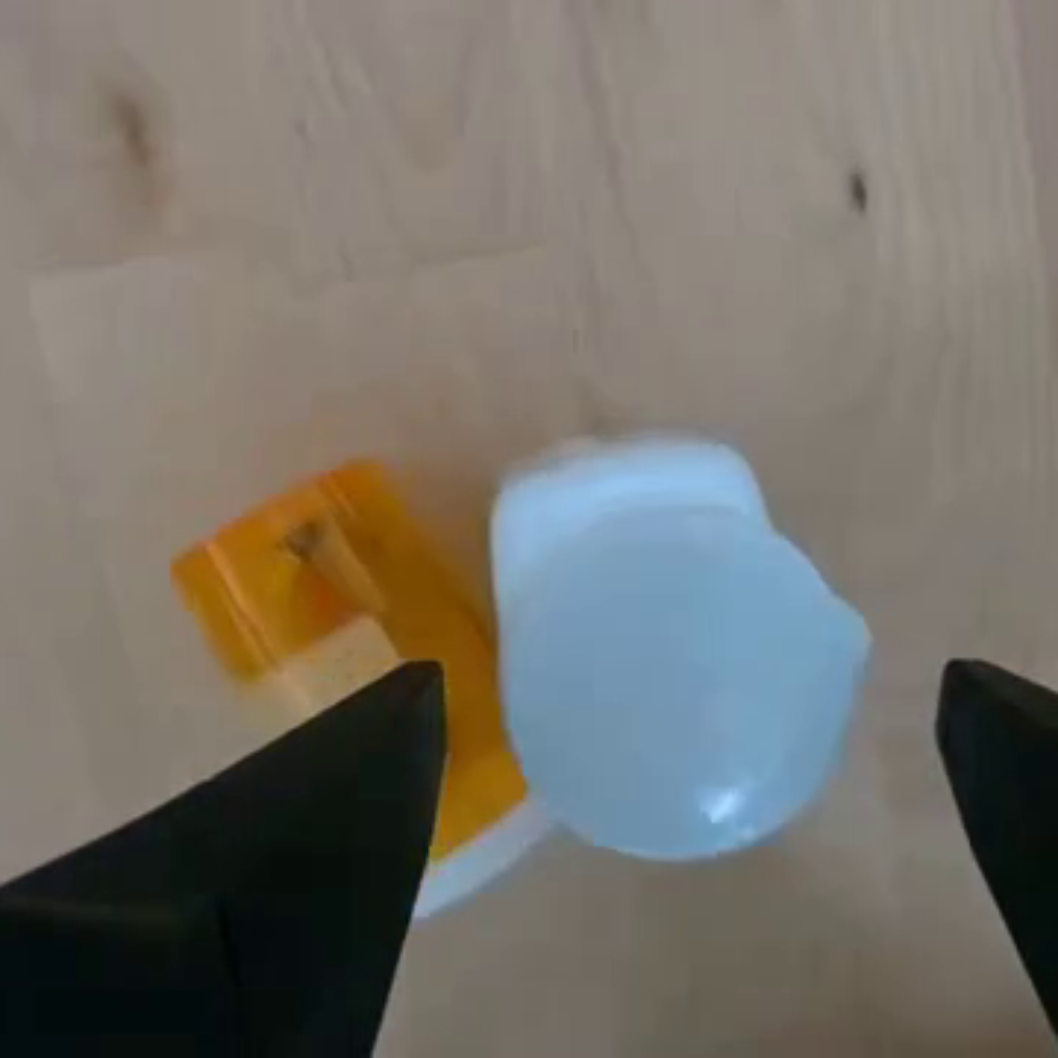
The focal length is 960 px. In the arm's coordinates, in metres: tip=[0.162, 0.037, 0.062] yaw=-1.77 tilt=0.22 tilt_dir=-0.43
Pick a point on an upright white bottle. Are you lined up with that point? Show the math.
Upright white bottle: at (668, 677)
Going straight down, the gripper lands at: (691, 696)
Error right in the picture ≈ -0.003 m
Error up in the picture ≈ 0.004 m
Picture right, in the arm's axes = (cos(yaw), sin(yaw)) = (cos(-1.77), sin(-1.77)) = (-0.198, -0.980)
Picture up, in the arm's axes = (-sin(yaw), cos(yaw)) = (0.980, -0.198)
Move = error right × picture right + error up × picture up = -0.003 × (-0.198, -0.980) + 0.004 × (0.980, -0.198) = (0.005, 0.002) m
New position = tip + move = (0.162, 0.037) + (0.005, 0.002) = (0.167, 0.039) m
Distance to move = √(0.005² + 0.002²) = 0.005 m
Lined up (within 0.02 m)? 0.005 < 0.02, so yes
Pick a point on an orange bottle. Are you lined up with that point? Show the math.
Orange bottle: at (324, 618)
Going straight down, the gripper lands at: (691, 696)
Error right in the picture ≈ -0.051 m
Error up in the picture ≈ 0.000 m
Picture right, in the arm's axes = (cos(yaw), sin(yaw)) = (cos(-1.77), sin(-1.77)) = (-0.198, -0.980)
Picture up, in the arm's axes = (-sin(yaw), cos(yaw)) = (0.980, -0.198)
Move = error right × picture right + error up × picture up = -0.051 × (-0.198, -0.980) + 0.000 × (0.980, -0.198) = (0.010, 0.050) m
New position = tip + move = (0.162, 0.037) + (0.010, 0.050) = (0.172, 0.087) m
Distance to move = √(0.010² + 0.050²) = 0.051 m
Lined up (within 0.02 m)? 0.051 ≥ 0.02, so no
